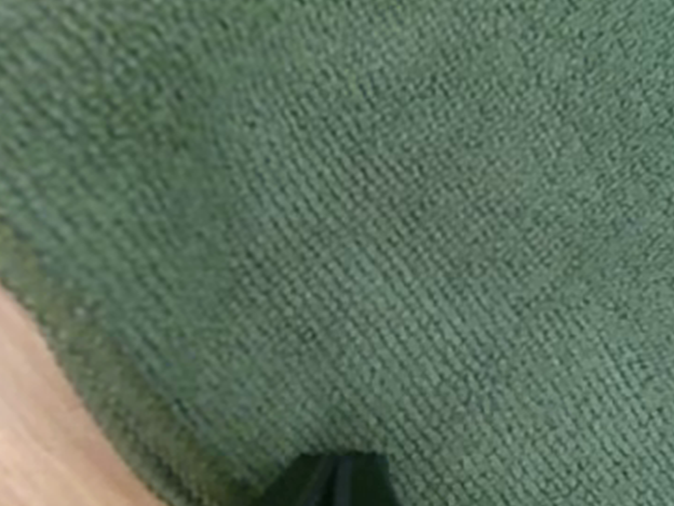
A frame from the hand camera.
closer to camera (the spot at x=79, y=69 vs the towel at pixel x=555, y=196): The spot at x=79, y=69.
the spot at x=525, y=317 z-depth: 12.0 cm.
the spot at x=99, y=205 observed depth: 10.3 cm.
